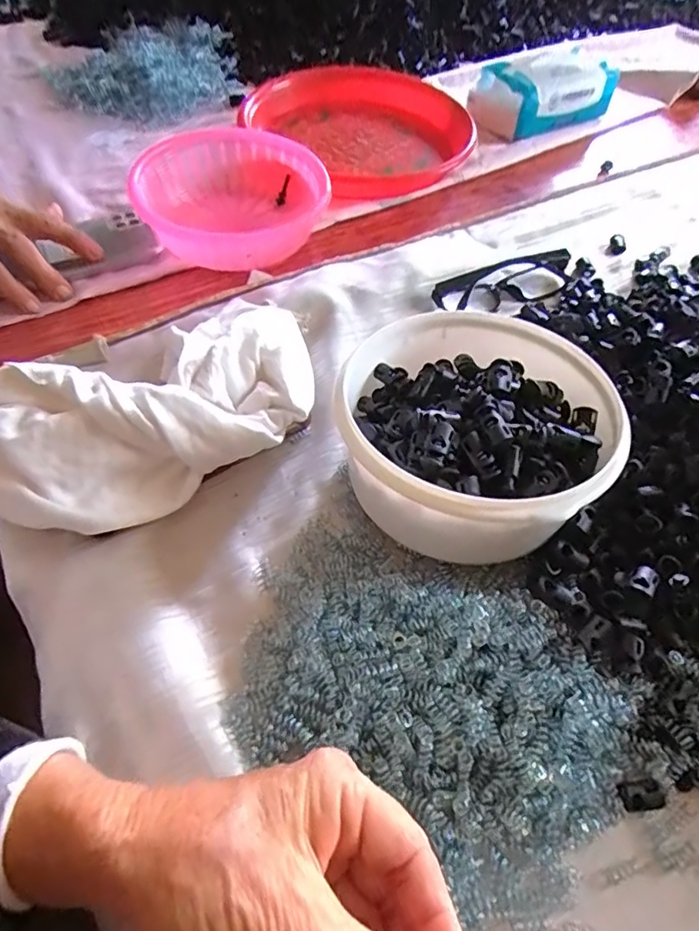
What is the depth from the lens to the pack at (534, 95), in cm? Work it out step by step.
Edges: (467, 105), (619, 80)
Physical size across the view ≈ 18.1 cm
Apparent size = √((619 − 467)² + (105 − 80)²) = 154 px
Focal length ≈ 560 px
Distance = focal length × physical size / apparent size = 560 × 18.1 / 154 = 65.8 cm
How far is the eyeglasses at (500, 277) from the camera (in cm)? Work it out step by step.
Edges: (430, 296), (568, 264)
Physical size across the view ≈ 12.2 cm
Apparent size = √((568 − 430)² + (296 − 264)²) = 142 px
Distance = focal length × physical size / apparent size = 560 × 12.2 / 142 = 48.1 cm
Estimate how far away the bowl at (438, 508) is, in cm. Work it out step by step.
Edges: (336, 425), (631, 425)
Physical size across the view ≈ 18.6 cm
Apparent size = 631 − 336 = 295 px
Distance = focal length × physical size / apparent size = 560 × 18.6 / 295 = 35.3 cm
